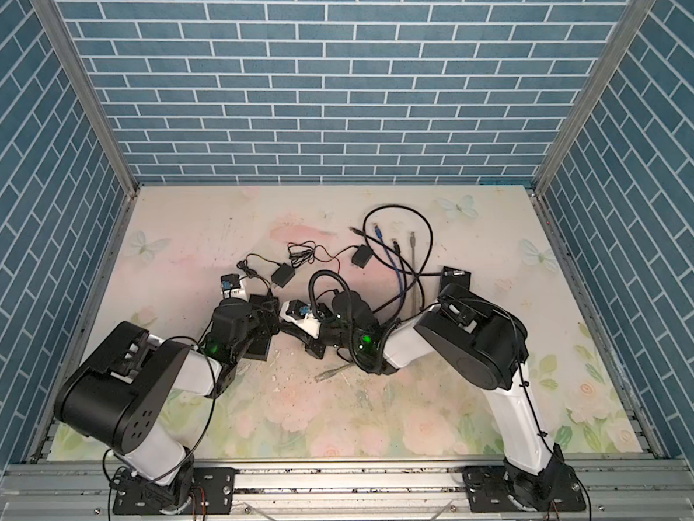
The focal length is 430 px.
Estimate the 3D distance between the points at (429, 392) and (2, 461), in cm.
79.8
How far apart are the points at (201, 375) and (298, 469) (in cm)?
30.3
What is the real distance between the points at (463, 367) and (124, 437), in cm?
41.3
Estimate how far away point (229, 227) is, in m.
1.144
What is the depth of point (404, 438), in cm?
81.4
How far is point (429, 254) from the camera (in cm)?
104.0
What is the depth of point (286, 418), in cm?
83.5
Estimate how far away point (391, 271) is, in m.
1.057
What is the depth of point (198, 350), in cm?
75.4
